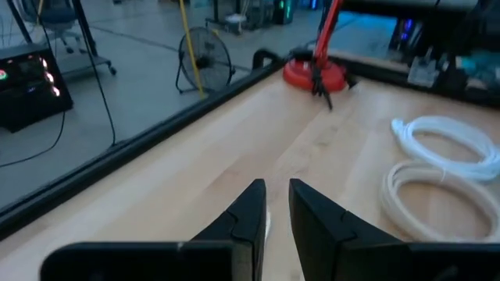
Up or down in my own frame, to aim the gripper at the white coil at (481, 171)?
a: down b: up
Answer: a
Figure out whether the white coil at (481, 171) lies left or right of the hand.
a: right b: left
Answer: a
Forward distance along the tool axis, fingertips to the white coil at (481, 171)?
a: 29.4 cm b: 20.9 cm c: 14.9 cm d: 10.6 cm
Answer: b
